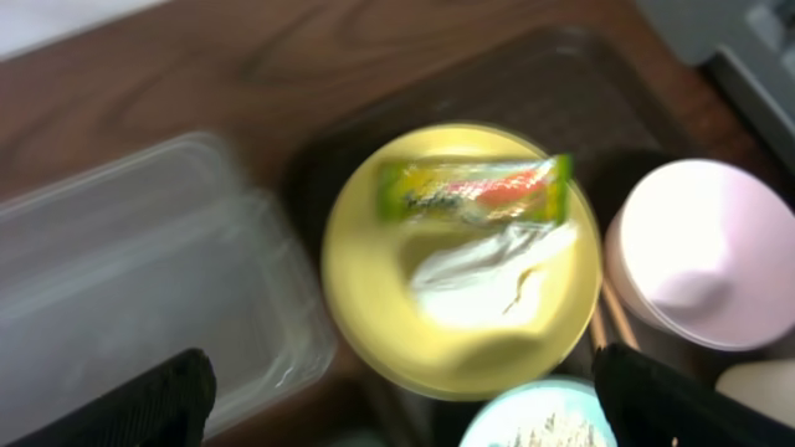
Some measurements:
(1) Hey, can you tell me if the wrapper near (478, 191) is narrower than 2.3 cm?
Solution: No
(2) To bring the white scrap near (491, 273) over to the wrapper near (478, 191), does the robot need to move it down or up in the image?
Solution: up
